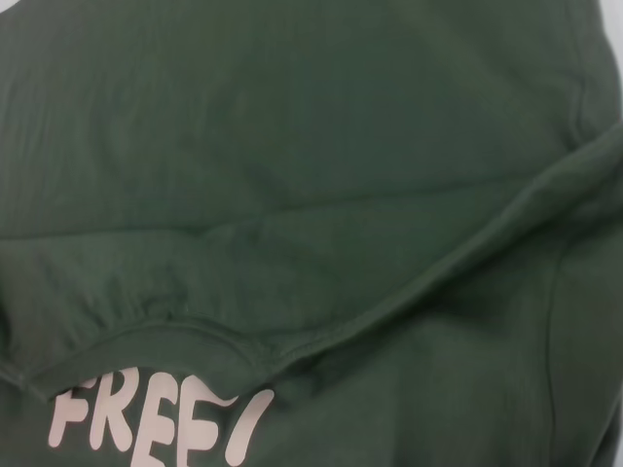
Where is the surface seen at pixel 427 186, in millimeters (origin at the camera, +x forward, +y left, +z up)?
(269, -51, 22)

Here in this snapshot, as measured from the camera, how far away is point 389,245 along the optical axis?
0.885ft

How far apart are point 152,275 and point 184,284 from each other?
2.8cm

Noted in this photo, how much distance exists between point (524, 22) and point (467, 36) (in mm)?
26

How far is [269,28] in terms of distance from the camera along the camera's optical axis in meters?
0.36

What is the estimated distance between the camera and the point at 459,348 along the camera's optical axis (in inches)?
9.45

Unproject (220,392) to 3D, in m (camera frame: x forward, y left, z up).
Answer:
(0.299, 0.049, -0.079)

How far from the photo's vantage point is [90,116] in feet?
1.44

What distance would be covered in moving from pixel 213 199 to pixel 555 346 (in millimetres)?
200

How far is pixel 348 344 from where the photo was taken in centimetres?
26.8

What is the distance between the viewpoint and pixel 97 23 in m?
0.47

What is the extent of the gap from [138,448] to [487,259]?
20.9cm

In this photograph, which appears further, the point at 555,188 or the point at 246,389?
the point at 246,389

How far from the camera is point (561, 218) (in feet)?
0.79

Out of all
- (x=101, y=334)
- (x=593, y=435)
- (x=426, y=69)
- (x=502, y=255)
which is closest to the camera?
(x=593, y=435)

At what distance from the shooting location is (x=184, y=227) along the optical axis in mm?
348

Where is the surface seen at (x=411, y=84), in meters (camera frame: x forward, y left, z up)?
(0.291, -0.046, 0.074)

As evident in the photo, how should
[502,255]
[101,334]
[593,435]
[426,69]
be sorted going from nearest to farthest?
1. [593,435]
2. [502,255]
3. [426,69]
4. [101,334]

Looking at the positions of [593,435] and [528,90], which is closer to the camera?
[593,435]

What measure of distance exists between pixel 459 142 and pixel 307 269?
0.09 metres

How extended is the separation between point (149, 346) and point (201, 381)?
4.6 cm

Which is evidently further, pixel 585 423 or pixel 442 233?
pixel 442 233

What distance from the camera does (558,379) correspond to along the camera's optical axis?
0.22 metres
